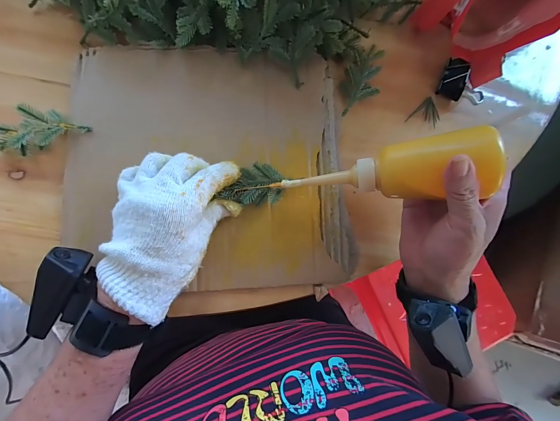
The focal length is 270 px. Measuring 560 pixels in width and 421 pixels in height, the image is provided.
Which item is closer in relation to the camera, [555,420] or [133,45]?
[133,45]

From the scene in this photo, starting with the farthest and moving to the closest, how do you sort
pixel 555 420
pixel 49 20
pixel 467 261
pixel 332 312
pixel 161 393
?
pixel 555 420, pixel 332 312, pixel 49 20, pixel 161 393, pixel 467 261

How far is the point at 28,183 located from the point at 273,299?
27.0cm

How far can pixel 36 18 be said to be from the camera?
0.944 feet

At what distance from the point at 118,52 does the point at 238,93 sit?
0.131m

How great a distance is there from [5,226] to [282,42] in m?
0.327

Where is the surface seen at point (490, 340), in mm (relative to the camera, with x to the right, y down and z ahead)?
(472, 291, 603)

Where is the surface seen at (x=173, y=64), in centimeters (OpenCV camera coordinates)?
(-11.2, -15.3, 28.2)

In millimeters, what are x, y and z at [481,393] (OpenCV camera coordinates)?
(196, 177, 261)

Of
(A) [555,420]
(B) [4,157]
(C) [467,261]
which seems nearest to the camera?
(C) [467,261]

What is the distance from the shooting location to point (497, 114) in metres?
0.329

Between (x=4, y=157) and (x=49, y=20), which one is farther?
(x=49, y=20)

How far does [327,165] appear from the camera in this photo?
0.291 metres

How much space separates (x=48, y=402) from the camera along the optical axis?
198 mm

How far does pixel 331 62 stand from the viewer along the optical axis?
12.82 inches

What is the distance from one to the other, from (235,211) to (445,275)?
0.190 m

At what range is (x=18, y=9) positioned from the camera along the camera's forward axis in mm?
284

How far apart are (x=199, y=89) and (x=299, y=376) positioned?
29.3 cm

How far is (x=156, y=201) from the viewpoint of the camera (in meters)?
0.202

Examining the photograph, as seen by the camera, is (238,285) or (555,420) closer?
(238,285)

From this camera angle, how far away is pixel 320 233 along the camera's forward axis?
0.925 ft

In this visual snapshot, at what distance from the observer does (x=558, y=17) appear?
260 millimetres

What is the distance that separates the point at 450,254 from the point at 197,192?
20.9cm
